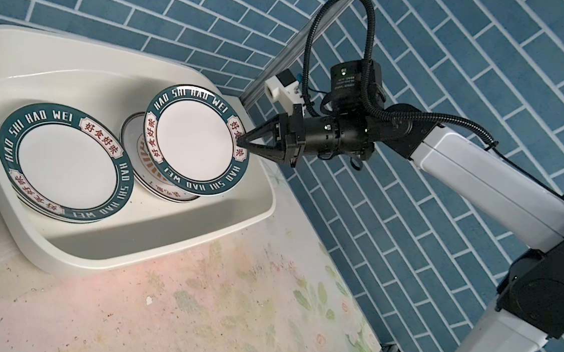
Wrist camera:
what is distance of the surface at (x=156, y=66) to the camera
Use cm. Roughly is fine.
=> 58 centimeters
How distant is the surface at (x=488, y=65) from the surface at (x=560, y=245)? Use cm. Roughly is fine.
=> 43 centimeters
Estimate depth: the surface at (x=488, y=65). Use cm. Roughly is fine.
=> 77 centimeters
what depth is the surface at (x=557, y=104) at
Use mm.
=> 730 millimeters
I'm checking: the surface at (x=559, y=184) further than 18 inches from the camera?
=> yes
